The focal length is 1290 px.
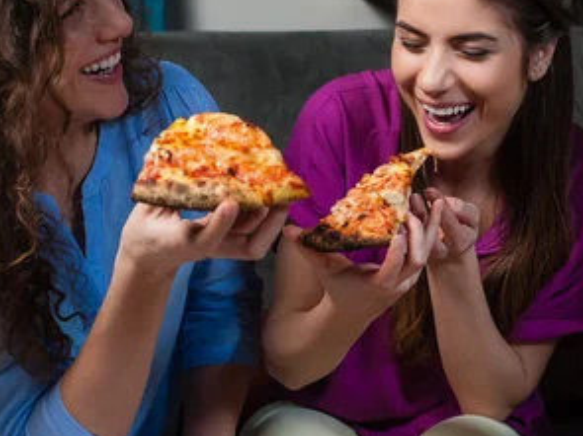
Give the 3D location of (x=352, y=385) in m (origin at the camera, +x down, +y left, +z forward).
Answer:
(0.24, -0.09, 1.84)

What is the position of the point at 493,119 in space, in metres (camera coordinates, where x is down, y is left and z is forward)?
(-0.14, -0.28, 1.79)

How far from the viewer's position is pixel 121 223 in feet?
5.58

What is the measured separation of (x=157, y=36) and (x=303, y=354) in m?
1.12

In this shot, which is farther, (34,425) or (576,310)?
(576,310)

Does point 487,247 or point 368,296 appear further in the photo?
point 487,247

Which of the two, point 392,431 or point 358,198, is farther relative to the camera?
point 392,431

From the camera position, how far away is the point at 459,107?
69.4 inches

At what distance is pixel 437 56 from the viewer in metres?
1.74

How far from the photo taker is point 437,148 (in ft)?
5.77

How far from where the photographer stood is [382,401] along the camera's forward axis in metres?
1.84

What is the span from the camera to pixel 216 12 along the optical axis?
3.44 metres

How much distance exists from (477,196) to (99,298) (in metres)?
0.59

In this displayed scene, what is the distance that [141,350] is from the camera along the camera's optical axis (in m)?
1.49

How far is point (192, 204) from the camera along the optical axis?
54.1 inches

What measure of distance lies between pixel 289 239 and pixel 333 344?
0.15 meters

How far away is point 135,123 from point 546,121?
1.93 ft

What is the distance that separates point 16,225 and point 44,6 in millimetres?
259

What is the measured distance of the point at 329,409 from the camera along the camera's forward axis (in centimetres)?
185

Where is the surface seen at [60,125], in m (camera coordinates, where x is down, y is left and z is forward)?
(-0.12, 0.30, 1.69)

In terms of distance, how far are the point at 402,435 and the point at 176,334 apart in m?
0.35
